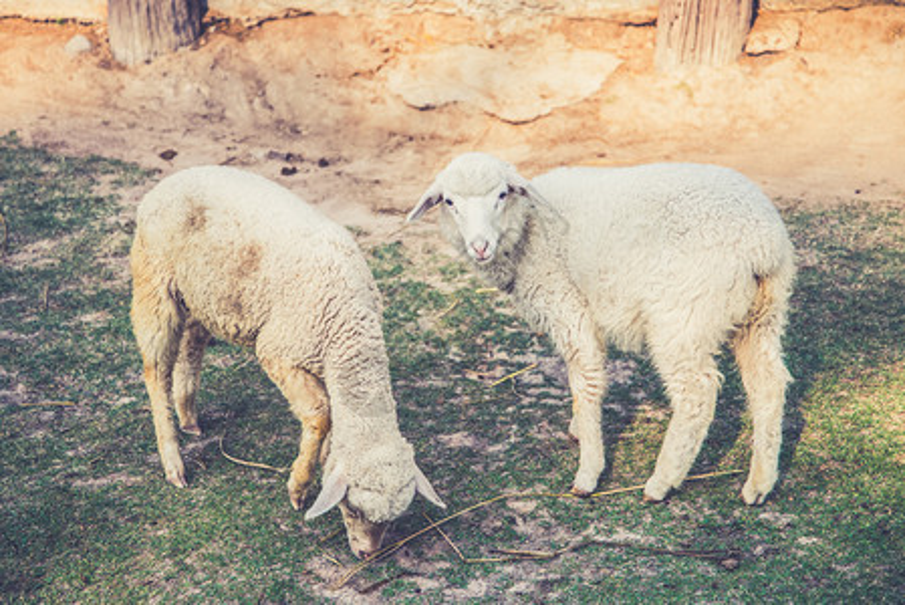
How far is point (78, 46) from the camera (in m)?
11.328
